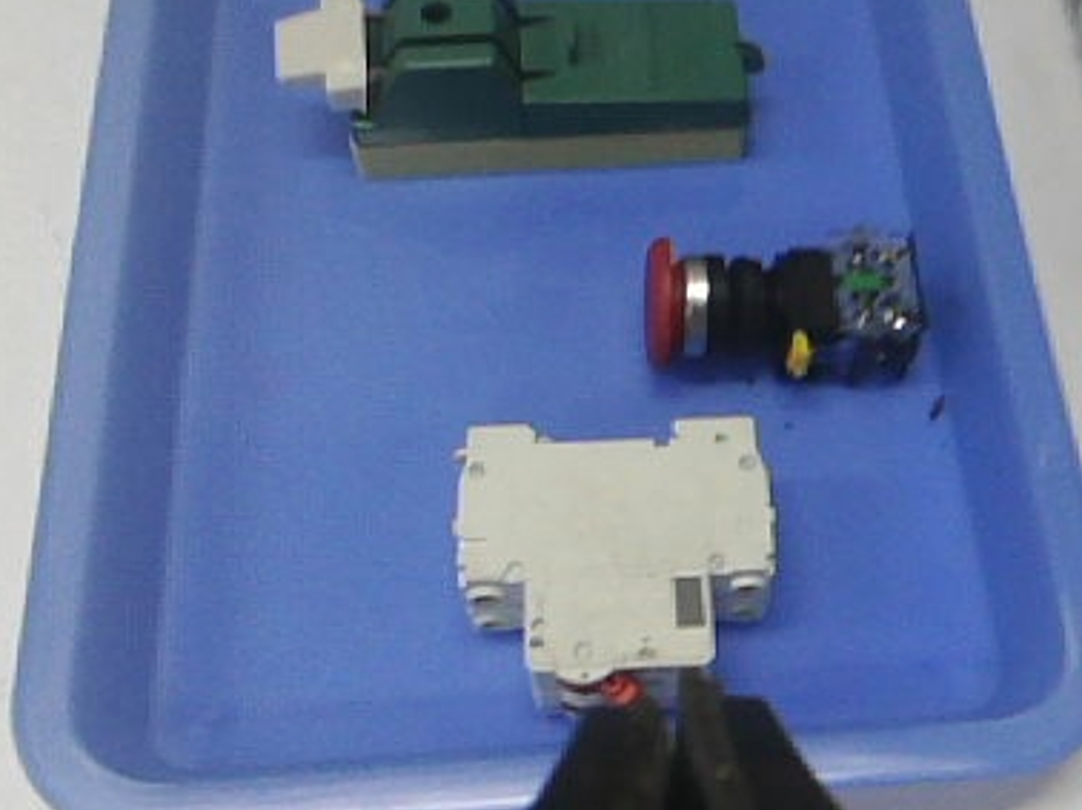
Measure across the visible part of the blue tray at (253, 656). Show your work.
True size ≈ 26.2 cm
Edge pixels: (61, 355), (1032, 282)
Size in the image = √((1032 − 61)² + (355 − 282)²) = 974 px
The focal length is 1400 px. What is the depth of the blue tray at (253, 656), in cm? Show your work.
Distance from the camera = focal length × true size / size in the image = 1400 × 26.2 / 974 = 37.7 cm
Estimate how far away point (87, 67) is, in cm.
45.8
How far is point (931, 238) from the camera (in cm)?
41.7
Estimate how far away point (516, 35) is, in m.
0.42
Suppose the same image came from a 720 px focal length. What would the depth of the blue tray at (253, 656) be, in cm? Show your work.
Distance from the camera = focal length × true size / size in the image = 720 × 26.2 / 974 = 19.4 cm
